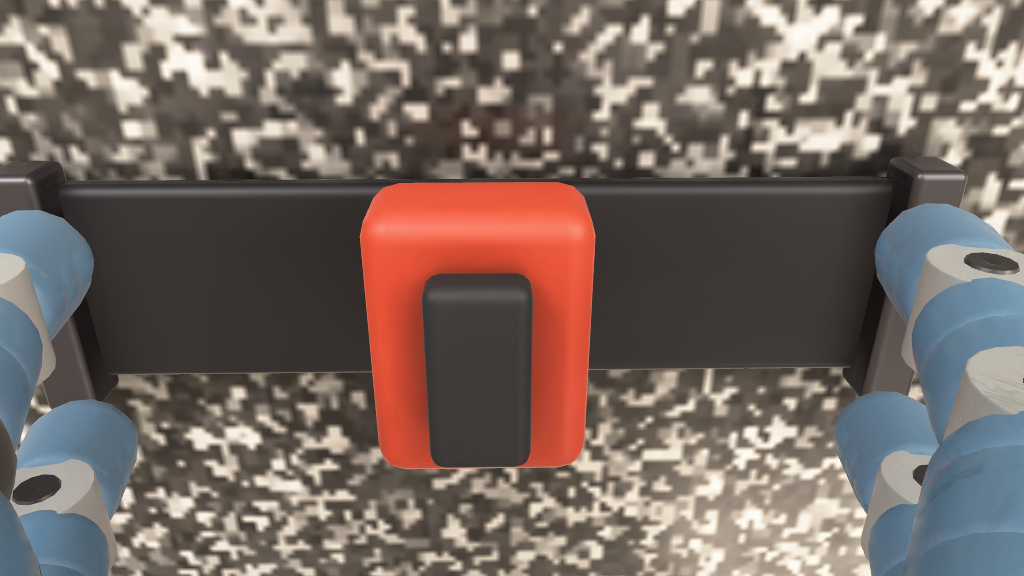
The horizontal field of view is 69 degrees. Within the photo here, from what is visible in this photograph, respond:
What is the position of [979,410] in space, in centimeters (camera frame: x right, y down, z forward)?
(4.6, 1.2, 7.4)

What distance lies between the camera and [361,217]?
171 millimetres

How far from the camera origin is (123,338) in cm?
18.3

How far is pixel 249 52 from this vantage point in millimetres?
165

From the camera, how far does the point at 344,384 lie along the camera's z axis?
20.2 centimetres

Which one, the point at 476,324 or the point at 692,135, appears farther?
the point at 692,135

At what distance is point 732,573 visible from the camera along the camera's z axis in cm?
23.5

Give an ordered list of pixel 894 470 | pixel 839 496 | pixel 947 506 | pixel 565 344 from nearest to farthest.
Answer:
pixel 947 506, pixel 894 470, pixel 565 344, pixel 839 496

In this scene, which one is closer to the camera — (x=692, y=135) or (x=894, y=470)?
(x=894, y=470)

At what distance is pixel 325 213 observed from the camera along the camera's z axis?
17.0 cm

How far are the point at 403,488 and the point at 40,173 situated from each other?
122 mm

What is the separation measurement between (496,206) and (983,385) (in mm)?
86

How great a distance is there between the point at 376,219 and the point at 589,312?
1.77 inches

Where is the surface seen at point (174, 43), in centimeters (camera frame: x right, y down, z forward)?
(-7.3, -5.3, 16.3)

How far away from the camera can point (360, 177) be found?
177 mm

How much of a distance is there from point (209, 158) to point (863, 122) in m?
0.152

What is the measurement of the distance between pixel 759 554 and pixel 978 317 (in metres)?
0.163

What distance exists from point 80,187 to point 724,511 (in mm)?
192

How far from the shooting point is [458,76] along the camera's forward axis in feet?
0.550

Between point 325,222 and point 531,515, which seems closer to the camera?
point 325,222

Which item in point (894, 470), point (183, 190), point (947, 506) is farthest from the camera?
point (183, 190)

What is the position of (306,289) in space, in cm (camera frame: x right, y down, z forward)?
(-4.9, 0.0, 17.9)

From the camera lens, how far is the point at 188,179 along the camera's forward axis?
0.177m
